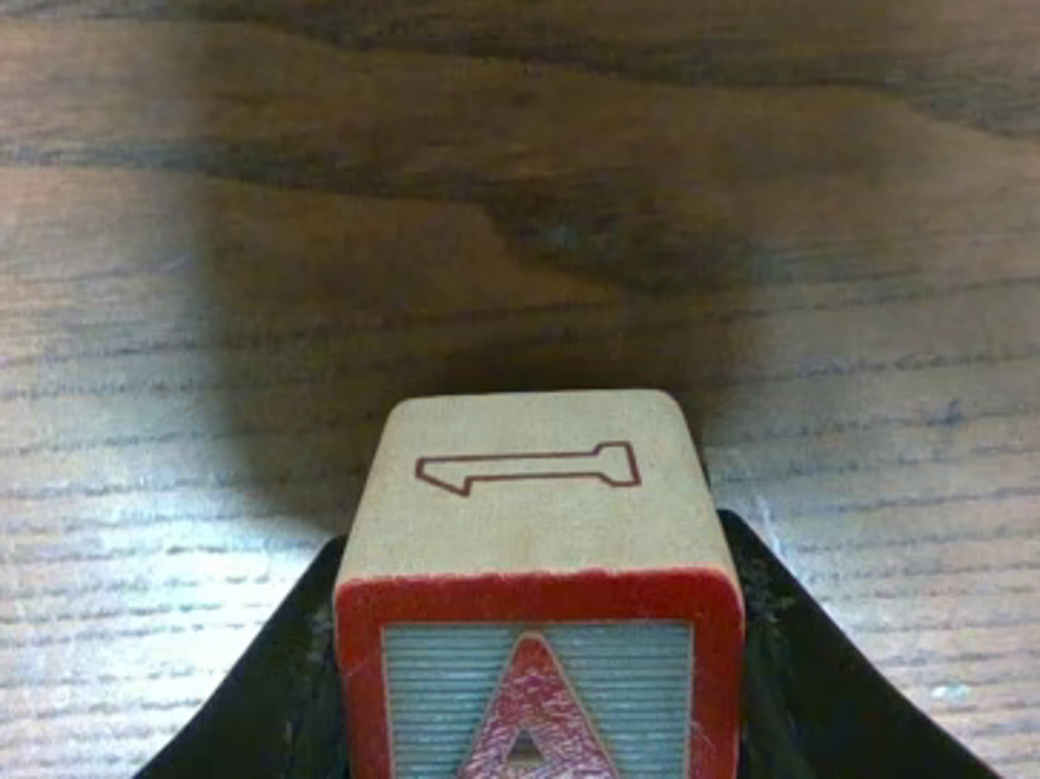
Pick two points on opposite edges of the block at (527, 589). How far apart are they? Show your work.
Real size ≈ 3.0 cm
Endpoints: (336, 589), (737, 589)
Size in the image = 737 - 336 = 401 px
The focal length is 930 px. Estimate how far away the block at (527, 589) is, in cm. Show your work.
Distance = focal length × real size / size in the image = 930 × 3.0 / 401 = 7.0 cm
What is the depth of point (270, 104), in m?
0.093
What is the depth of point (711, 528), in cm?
7.3
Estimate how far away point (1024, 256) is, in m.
0.097
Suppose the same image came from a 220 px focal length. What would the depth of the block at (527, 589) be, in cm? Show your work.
Distance = focal length × real size / size in the image = 220 × 3.0 / 401 = 1.6 cm
